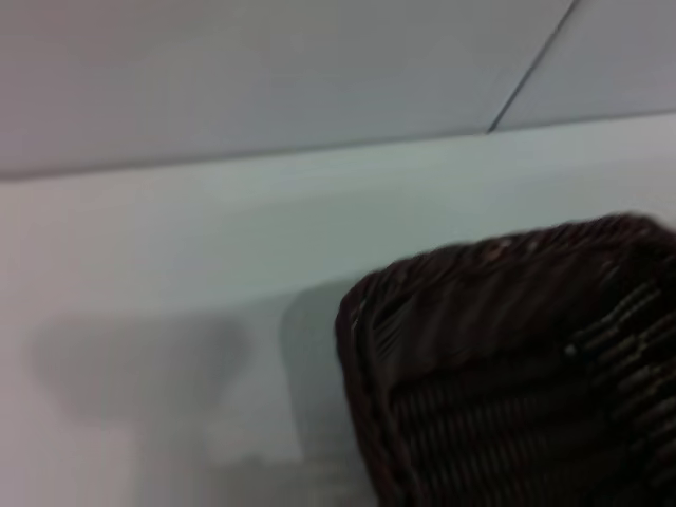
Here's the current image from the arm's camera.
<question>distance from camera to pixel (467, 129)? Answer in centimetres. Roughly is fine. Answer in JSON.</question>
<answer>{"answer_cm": 50}</answer>
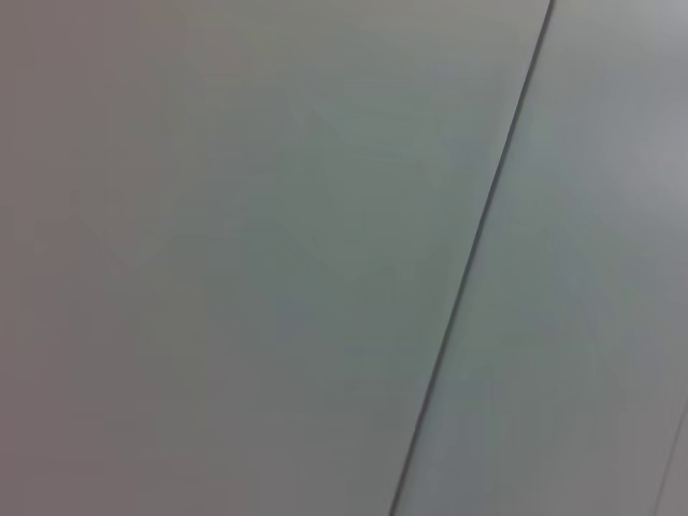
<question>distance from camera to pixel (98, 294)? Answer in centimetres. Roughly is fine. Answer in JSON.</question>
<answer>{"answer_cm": 27}</answer>
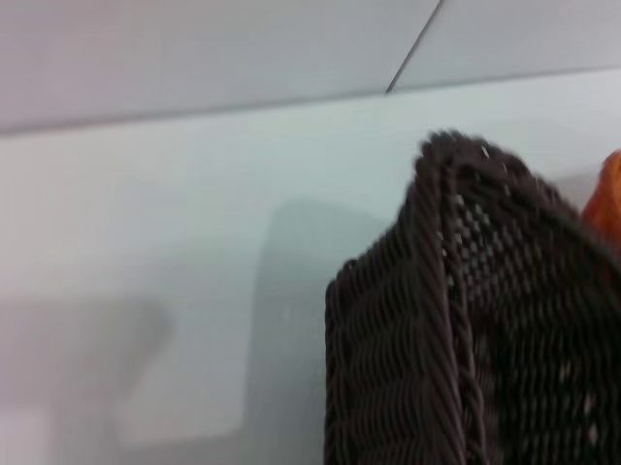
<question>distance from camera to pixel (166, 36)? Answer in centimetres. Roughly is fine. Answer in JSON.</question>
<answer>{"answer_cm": 36}</answer>
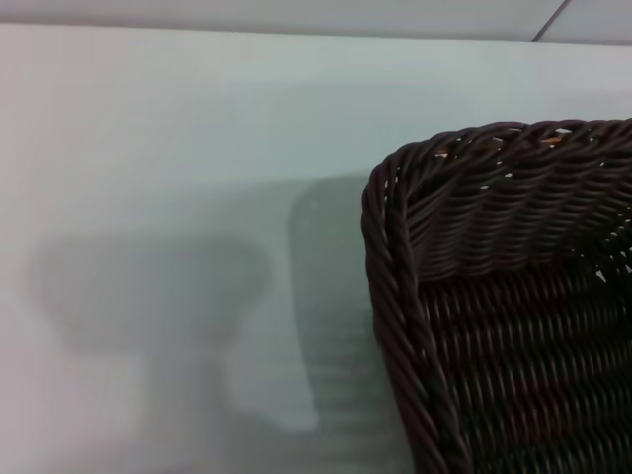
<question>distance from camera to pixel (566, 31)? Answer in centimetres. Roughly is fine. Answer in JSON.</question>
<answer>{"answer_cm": 44}</answer>
